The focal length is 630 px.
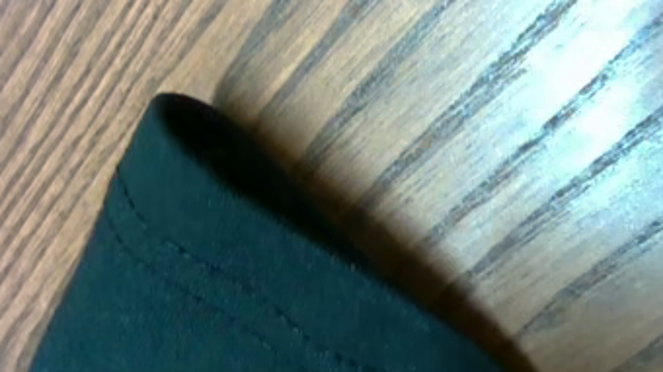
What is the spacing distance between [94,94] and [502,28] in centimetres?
8.2

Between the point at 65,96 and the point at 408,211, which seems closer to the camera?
the point at 408,211

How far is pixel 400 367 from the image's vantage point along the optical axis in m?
0.10

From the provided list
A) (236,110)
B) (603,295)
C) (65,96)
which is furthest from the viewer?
(65,96)

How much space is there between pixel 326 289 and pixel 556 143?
0.04 metres

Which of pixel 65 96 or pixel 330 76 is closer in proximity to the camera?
pixel 330 76

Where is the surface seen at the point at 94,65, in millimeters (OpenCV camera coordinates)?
(-44, -23, 128)

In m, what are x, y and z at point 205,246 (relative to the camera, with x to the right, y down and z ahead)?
(-0.022, 0.011, 0.116)

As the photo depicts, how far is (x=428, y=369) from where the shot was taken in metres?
0.09

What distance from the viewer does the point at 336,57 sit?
3.87 inches

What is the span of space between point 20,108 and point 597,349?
4.87 inches

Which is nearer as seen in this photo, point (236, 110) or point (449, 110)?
point (449, 110)

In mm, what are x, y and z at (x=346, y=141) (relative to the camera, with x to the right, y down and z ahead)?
(3, -7, 99)

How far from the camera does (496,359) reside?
9.1 cm

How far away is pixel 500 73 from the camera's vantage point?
0.08 metres

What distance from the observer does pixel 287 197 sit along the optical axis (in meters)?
0.11

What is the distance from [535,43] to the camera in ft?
0.27

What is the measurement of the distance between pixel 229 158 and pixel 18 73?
5.9cm

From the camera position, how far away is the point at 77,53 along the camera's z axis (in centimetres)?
13.0

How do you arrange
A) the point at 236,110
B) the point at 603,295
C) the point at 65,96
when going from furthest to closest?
the point at 65,96
the point at 236,110
the point at 603,295

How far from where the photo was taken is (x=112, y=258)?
0.423 feet

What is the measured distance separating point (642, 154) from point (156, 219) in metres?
0.08
